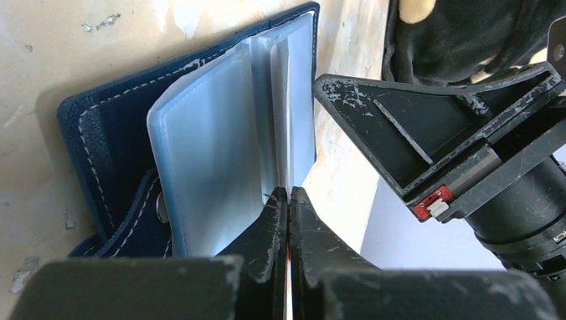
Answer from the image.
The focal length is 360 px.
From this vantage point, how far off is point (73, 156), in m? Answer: Around 0.089 m.
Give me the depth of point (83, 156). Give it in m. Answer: It's roughly 0.090 m from the lens.
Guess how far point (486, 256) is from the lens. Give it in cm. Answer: About 63.7 cm from the camera.
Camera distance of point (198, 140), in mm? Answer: Roughly 112 mm.
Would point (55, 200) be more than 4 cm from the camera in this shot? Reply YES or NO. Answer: YES.
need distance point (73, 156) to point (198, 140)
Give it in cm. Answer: Roughly 3.5 cm.
